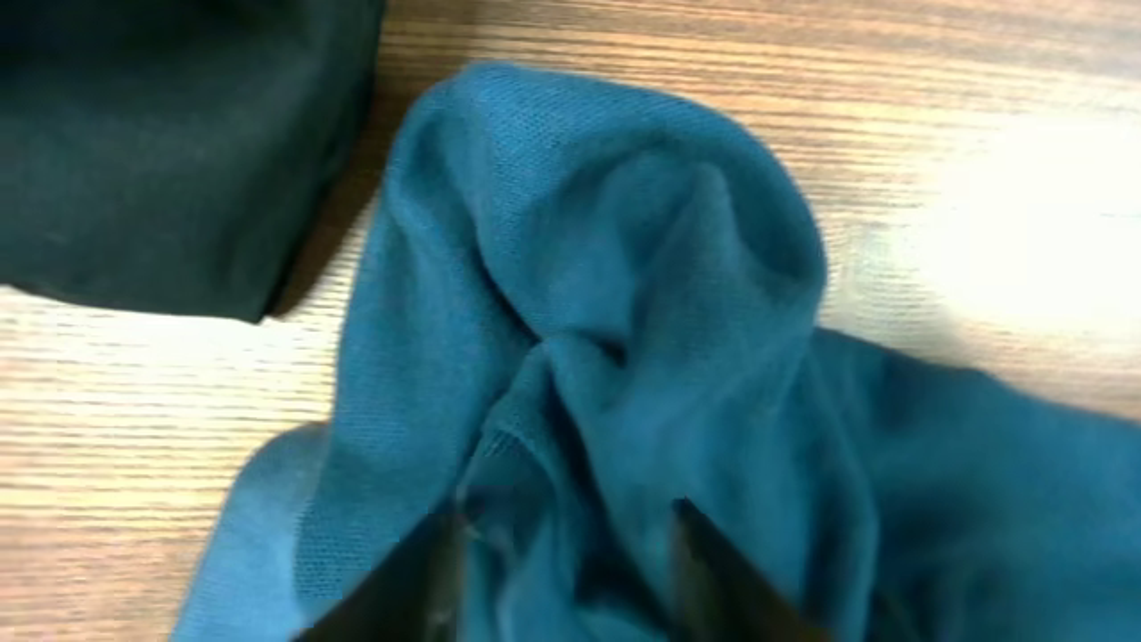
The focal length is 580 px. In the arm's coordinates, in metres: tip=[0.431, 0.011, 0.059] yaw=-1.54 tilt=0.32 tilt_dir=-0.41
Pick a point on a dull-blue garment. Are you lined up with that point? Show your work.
Dull-blue garment: at (592, 373)
Where the gripper would land: (548, 454)
Error right in the image ~ 0.011 m
Error up in the image ~ 0.017 m
Image right, in the arm's axes = (cos(yaw), sin(yaw)) = (cos(-1.54), sin(-1.54)) = (0.031, -1.000)
Image up, in the arm's axes = (-sin(yaw), cos(yaw)) = (1.000, 0.031)
Move = error right * image right + error up * image up = 0.011 * (0.031, -1.000) + 0.017 * (1.000, 0.031) = (0.017, -0.010) m
Target = tip + move = (0.431, 0.011) + (0.017, -0.010) = (0.448, 0.001) m
Distance to move = sqrt(0.017**2 + (-0.010)**2) = 0.01972 m
Lined up (within 0.02 m)? 0.01972 < 0.02, so yes
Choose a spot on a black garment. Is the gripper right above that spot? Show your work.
Black garment: at (184, 104)
Where the gripper would land: (548, 454)
Error right in the image ~ -0.061 m
Error up in the image ~ 0.068 m
Image right, in the arm's axes = (cos(yaw), sin(yaw)) = (cos(-1.54), sin(-1.54)) = (0.031, -1.000)
Image up, in the arm's axes = (-sin(yaw), cos(yaw)) = (1.000, 0.031)
Move = error right * image right + error up * image up = -0.061 * (0.031, -1.000) + 0.068 * (1.000, 0.031) = (0.066, 0.063) m
Target = tip + move = (0.431, 0.011) + (0.066, 0.063) = (0.497, 0.074) m
Distance to move = sqrt(0.066**2 + 0.063**2) = 0.091 m
Lined up (within 0.02 m)? 0.091 >= 0.02, so no
